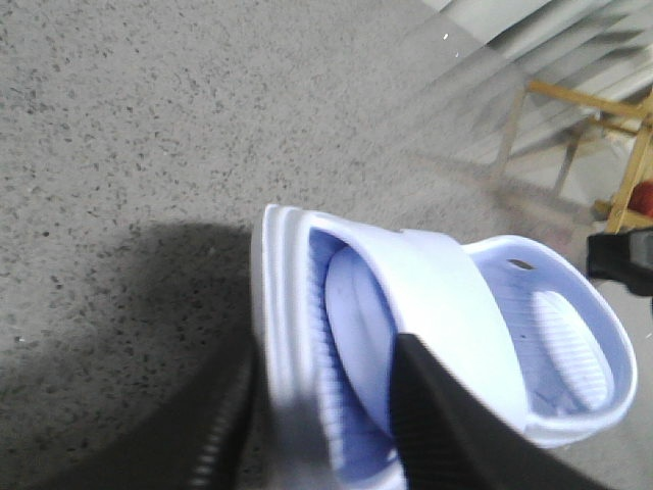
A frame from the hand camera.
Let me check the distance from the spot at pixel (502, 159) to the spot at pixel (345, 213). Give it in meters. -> It comes to 0.366 m.
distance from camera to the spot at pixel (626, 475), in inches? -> About 18.4 in.
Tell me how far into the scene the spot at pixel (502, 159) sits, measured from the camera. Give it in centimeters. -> About 59.8 cm from the camera.
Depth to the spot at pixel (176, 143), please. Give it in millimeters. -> Roughly 221 mm.
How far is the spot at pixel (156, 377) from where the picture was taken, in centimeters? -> It's about 17.0 cm away.
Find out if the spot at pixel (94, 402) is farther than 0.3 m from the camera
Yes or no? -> No.
